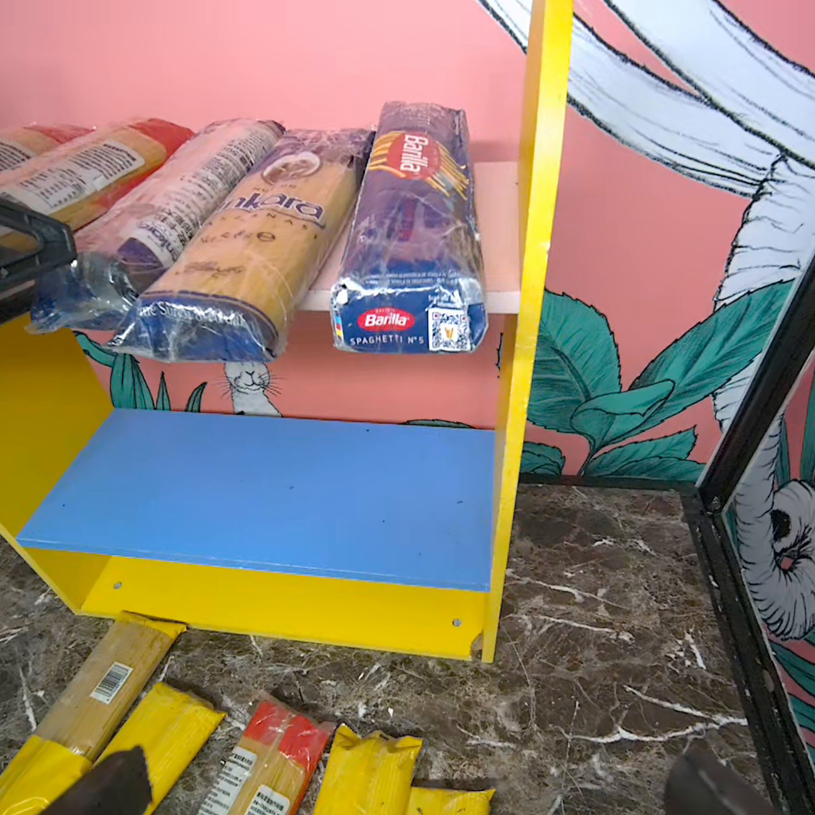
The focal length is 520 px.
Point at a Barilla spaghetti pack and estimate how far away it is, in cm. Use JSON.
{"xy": [412, 217], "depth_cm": 25.6}
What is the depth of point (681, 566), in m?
0.644
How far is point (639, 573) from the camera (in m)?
0.640
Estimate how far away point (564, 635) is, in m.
0.592
